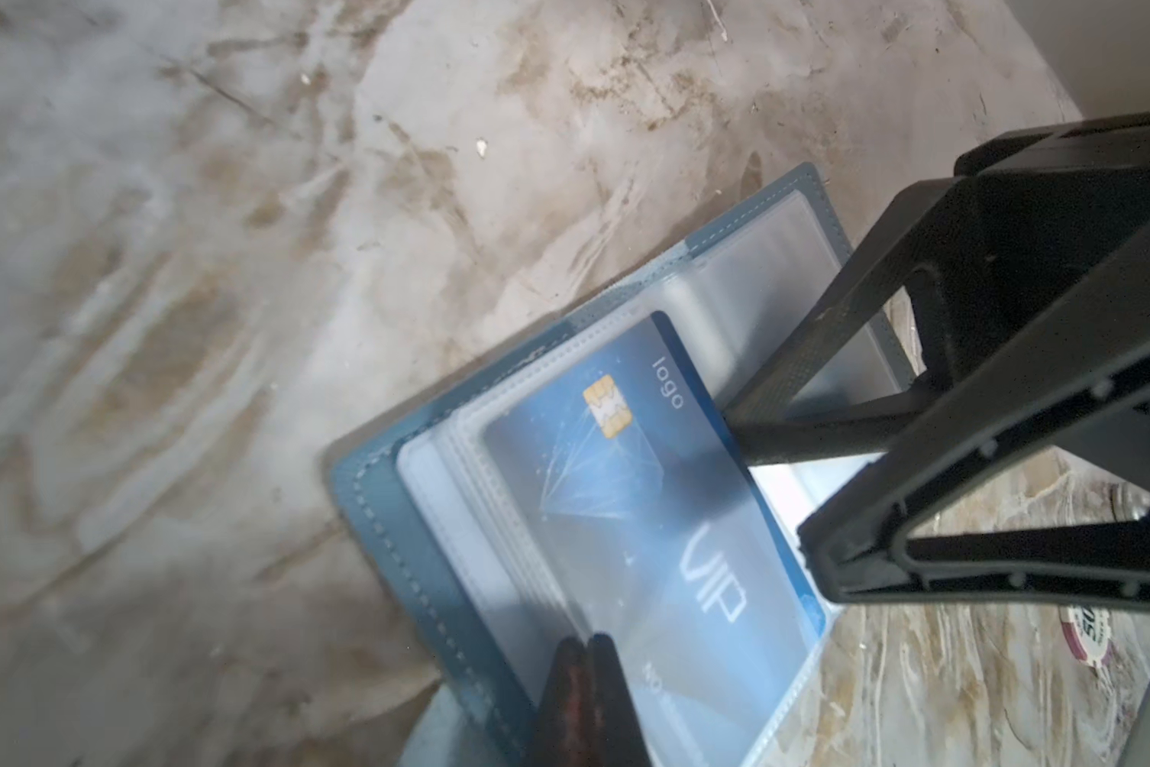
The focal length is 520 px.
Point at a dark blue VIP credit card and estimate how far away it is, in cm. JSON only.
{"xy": [651, 523], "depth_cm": 10.9}
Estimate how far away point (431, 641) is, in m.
0.092
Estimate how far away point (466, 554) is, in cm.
9.3
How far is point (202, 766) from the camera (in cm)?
7.6
